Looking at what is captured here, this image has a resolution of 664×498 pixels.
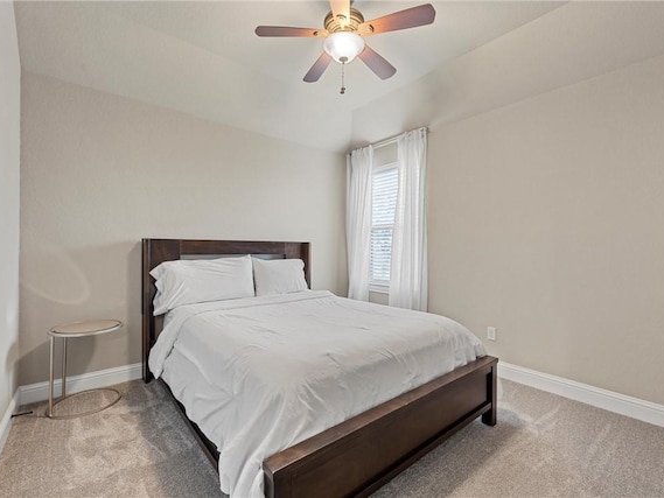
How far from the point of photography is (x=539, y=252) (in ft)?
9.40

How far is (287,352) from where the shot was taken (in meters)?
1.58

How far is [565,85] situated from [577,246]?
129 centimetres

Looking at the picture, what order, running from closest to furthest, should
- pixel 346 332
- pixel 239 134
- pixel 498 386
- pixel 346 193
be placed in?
pixel 346 332, pixel 498 386, pixel 239 134, pixel 346 193

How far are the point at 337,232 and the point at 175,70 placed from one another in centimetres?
263

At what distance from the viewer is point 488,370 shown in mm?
2194

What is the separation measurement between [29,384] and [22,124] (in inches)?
76.1

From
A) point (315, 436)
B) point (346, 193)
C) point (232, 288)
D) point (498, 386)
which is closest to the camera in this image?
point (315, 436)

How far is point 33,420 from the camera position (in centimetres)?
216

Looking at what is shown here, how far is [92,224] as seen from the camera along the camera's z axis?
2713 mm

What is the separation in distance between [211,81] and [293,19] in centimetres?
102

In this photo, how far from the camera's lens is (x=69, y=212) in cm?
261

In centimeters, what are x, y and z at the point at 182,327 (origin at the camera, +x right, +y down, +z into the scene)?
(-103, 54, 228)

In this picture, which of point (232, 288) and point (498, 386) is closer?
point (498, 386)

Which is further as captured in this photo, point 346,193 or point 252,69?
point 346,193

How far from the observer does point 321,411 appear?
4.58 ft

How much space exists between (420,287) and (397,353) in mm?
2001

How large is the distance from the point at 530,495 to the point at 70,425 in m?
2.67

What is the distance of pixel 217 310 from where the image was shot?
7.92 feet

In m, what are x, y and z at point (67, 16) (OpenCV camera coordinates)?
(-1.80, -1.57, 2.22)

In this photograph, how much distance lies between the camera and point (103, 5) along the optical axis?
2.20 metres

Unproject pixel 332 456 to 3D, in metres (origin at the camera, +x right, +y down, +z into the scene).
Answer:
(0.00, 0.83, 1.33)

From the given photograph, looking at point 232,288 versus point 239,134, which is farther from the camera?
point 239,134
